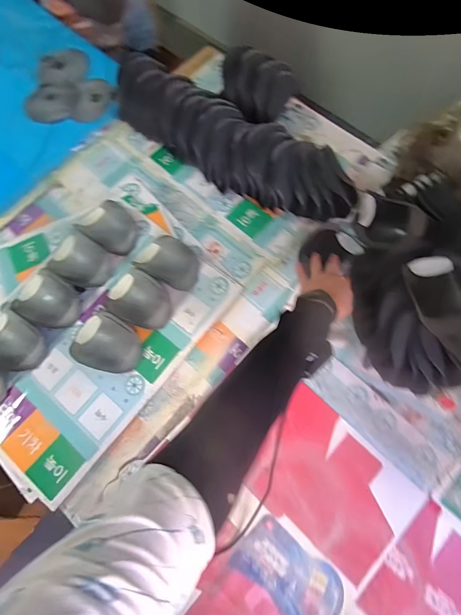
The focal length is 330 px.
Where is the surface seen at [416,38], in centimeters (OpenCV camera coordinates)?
(100.9, -145.7, 179.8)

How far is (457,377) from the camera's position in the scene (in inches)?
22.50

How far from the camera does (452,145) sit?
687mm

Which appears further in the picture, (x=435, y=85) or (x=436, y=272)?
(x=435, y=85)

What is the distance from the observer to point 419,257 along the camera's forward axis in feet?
2.001

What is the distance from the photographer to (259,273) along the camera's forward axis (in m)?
0.710

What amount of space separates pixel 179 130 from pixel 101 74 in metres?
0.517

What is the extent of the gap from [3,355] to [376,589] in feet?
2.594

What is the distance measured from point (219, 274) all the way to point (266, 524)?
471 millimetres

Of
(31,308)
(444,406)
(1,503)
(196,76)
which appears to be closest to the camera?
(444,406)

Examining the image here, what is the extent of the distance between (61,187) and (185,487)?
800 mm

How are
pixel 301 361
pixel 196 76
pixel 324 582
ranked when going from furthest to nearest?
pixel 196 76 > pixel 324 582 > pixel 301 361

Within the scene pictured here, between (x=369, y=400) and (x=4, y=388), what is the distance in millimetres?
709

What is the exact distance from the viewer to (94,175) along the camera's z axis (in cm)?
83.4

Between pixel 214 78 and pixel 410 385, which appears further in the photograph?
pixel 214 78

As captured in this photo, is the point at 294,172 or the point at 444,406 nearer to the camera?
the point at 444,406

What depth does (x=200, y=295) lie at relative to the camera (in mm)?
695

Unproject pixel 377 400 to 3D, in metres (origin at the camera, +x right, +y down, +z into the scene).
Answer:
(0.273, 0.173, 0.618)

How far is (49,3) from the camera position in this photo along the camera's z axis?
1.119 m

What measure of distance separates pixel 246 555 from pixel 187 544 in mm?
416

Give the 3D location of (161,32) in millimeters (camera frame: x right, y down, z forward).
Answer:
(-373, -1490, 1800)

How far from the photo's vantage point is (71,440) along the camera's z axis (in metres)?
0.625

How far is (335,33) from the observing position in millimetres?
1890
